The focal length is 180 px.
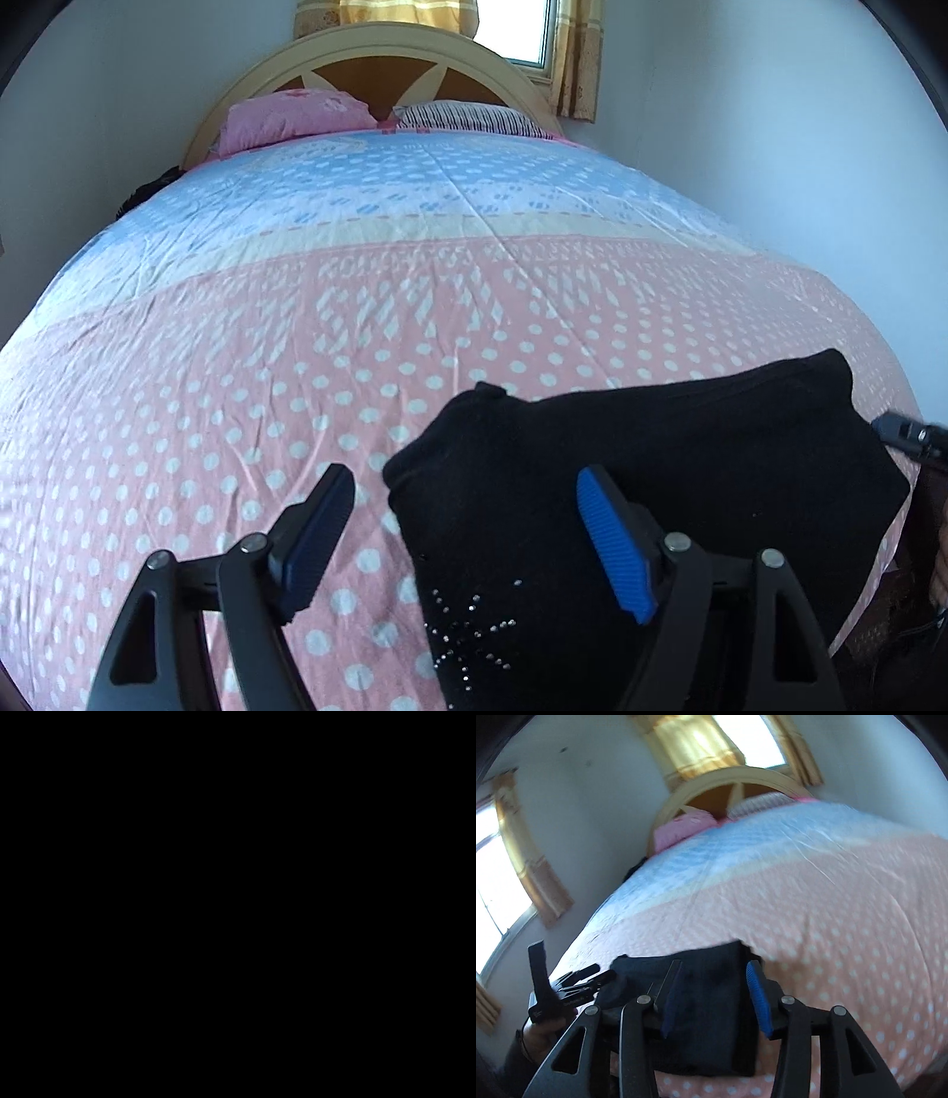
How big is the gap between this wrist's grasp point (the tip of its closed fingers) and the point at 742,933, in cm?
14.3

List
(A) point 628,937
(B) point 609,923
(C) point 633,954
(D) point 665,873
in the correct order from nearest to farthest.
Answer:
(C) point 633,954
(A) point 628,937
(B) point 609,923
(D) point 665,873

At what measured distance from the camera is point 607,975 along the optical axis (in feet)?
0.760

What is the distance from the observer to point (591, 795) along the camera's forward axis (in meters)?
1.514

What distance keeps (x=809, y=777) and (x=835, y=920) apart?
187.5 centimetres

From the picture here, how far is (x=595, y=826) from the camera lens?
1754mm

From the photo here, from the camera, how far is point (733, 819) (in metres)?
1.343

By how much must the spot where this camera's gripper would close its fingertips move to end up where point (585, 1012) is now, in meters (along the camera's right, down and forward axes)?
(-0.059, 0.007, -0.071)

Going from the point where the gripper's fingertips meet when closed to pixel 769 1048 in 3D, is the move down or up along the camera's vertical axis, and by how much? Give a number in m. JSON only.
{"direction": "down", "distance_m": 0.086}

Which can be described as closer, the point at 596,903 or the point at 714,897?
the point at 714,897

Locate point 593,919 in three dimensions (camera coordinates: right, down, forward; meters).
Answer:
(-0.627, 0.011, 0.787)

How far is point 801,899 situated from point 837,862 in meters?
0.160

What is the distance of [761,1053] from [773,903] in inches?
9.01

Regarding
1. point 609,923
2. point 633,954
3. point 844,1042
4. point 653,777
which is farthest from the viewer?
point 653,777

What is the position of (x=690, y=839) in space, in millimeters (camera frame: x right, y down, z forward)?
(-185, -606, 1299)

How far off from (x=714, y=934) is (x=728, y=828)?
3.218 feet

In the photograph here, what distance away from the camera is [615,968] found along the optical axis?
0.262 m

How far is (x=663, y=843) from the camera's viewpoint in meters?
1.449

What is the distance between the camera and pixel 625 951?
1.300 ft

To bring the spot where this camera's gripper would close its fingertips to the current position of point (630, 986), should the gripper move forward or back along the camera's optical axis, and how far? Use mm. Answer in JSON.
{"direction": "forward", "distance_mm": 90}

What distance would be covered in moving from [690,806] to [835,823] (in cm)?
153.1

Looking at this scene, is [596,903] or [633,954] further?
[596,903]

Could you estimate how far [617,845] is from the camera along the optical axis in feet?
6.450

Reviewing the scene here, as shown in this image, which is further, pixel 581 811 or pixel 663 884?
pixel 581 811

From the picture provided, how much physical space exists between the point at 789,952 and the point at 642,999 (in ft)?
0.575

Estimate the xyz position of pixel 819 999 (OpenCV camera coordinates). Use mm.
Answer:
(103, 80, 141)

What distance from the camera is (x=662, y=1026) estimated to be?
6.2 centimetres
